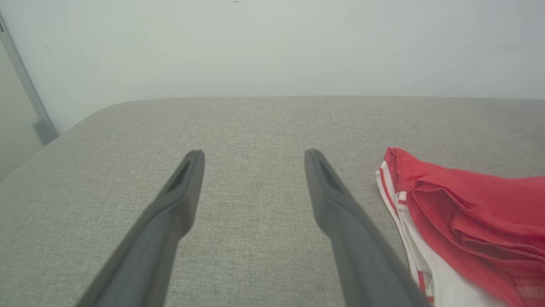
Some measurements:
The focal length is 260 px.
Query: what is distance of the spot at pixel [232, 135] to the camera
Answer in cm. Tell me briefly.
Result: Estimated at 35.9cm.
Query: what is distance of the spot at pixel [511, 112] to the camera
Answer in cm. Tell me briefly.
Result: Estimated at 41.0cm.
Query: what is distance of the garment at [499, 231] to the camera
Answer in cm. Tell me briefly.
Result: Estimated at 17.5cm.
Query: what is distance of the spot at pixel [485, 41] to the camera
Answer in cm. Tell me briefly.
Result: Estimated at 58.1cm.
Query: what is distance of the spot at pixel [298, 297] to the camera
Answer in cm. Tell me briefly.
Result: Estimated at 19.1cm.
Query: what is distance of the spot at pixel [271, 209] to the camera
Answer in cm. Tell me briefly.
Result: Estimated at 25.0cm.
